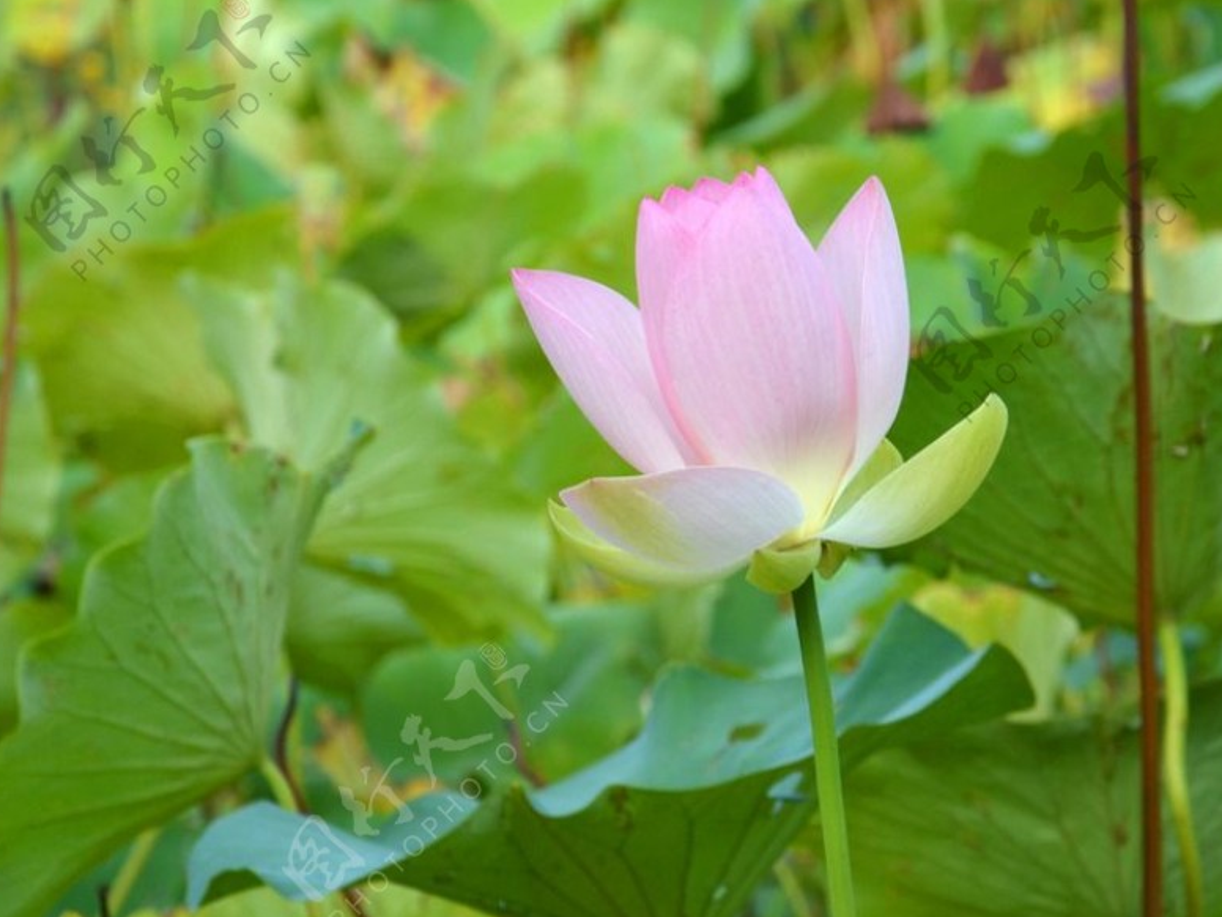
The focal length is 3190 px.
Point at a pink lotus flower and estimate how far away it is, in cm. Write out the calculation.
Pixel: (751, 393)
Edges: (517, 271), (925, 531)
Apparent size = √((925 − 517)² + (531 − 271)²) = 484 px
Actual size ≈ 18.1 cm
Depth = focal length × actual size ÷ apparent size = 3190 × 18.1 ÷ 484 = 119.3 cm
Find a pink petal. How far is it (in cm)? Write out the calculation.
Pixel: (750, 339)
Edges: (662, 207), (818, 512)
Apparent size = √((818 − 662)² + (512 − 207)²) = 343 px
Actual size ≈ 12.8 cm
Depth = focal length × actual size ÷ apparent size = 3190 × 12.8 ÷ 343 = 119.0 cm
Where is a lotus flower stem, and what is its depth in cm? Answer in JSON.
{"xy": [1142, 415], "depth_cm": 143.4}
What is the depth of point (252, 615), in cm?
146.5
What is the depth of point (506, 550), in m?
1.663
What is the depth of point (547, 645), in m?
1.731
